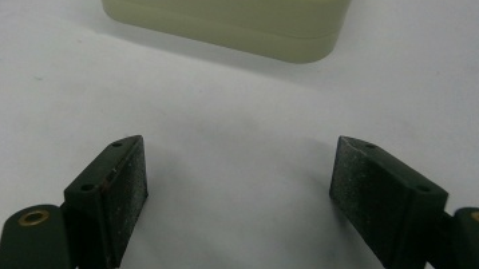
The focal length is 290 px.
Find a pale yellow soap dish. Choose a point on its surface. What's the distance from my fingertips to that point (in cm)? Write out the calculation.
Where the fingertips would meet: at (237, 162), depth ≈ 11.2 cm
Pale yellow soap dish: at (274, 22), depth ≈ 12.1 cm
Forward = object depth − fingertip depth = 12.1 − 11.2 = 0.9 cm
Right of the fingertips ≈ 1.6 cm
Down from the fingertips ≈ -5.8 cm
Total distance = √(forward² + right² + down²) = √(0.9² + 1.6² + (-5.8)²) = 6.1 cm
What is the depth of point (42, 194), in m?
0.10
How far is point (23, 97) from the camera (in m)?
0.13
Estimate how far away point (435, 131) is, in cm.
11.8
